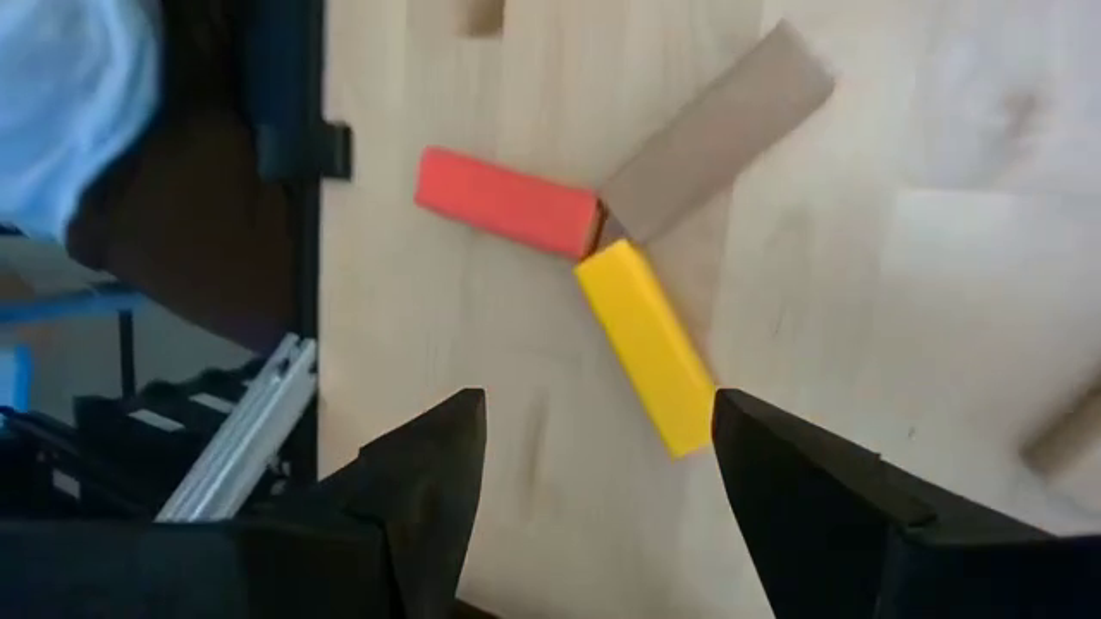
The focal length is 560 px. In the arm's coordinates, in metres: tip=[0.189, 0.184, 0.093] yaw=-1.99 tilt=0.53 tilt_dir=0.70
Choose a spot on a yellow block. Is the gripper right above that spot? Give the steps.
Yellow block: at (645, 370)
Spot straight below the gripper: (711, 334)
Offset right in the image ≈ -0.019 m
Offset up in the image ≈ -0.012 m
Image right, in the arm's axes = (cos(yaw), sin(yaw)) = (cos(-1.99), sin(-1.99)) = (-0.407, -0.913)
Image up, in the arm's axes = (-sin(yaw), cos(yaw)) = (0.913, -0.407)
Move = offset right × image right + offset up × image up = -0.019 × (-0.407, -0.913) + (-0.012) × (0.913, -0.407) = (-0.003, 0.022) m
New position = tip + move = (0.189, 0.184) + (-0.003, 0.022) = (0.186, 0.206) m
Distance to move = √((-0.003)² + 0.022²) = 0.022 m
Lined up (within 0.02 m)? 0.022 ≥ 0.02, so no
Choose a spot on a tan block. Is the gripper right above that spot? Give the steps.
Tan block: at (714, 129)
Spot straight below the gripper: (711, 334)
Offset right in the image ≈ 0.000 m
Offset up in the image ≈ 0.066 m
Image right, in the arm's axes = (cos(yaw), sin(yaw)) = (cos(-1.99), sin(-1.99)) = (-0.407, -0.913)
Image up, in the arm's axes = (-sin(yaw), cos(yaw)) = (0.913, -0.407)
Move = offset right × image right + offset up × image up = 0.000 × (-0.407, -0.913) + 0.066 × (0.913, -0.407) = (0.060, -0.027) m
New position = tip + move = (0.189, 0.184) + (0.060, -0.027) = (0.249, 0.157) m
Distance to move = √(0.060² + (-0.027)²) = 0.066 m
Lined up (within 0.02 m)? 0.066 ≥ 0.02, so no
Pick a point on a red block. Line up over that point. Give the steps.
Red block: at (508, 202)
Spot straight below the gripper: (711, 334)
Offset right in the image ≈ -0.072 m
Offset up in the image ≈ 0.046 m
Image right, in the arm's axes = (cos(yaw), sin(yaw)) = (cos(-1.99), sin(-1.99)) = (-0.407, -0.913)
Image up, in the arm's axes = (-sin(yaw), cos(yaw)) = (0.913, -0.407)
Move = offset right × image right + offset up × image up = -0.072 × (-0.407, -0.913) + 0.046 × (0.913, -0.407) = (0.071, 0.047) m
New position = tip + move = (0.189, 0.184) + (0.071, 0.047) = (0.260, 0.231) m
Distance to move = √(0.071² + 0.047²) = 0.085 m
Lined up before the move (within 0.02 m)? 0.085 ≥ 0.02, so no
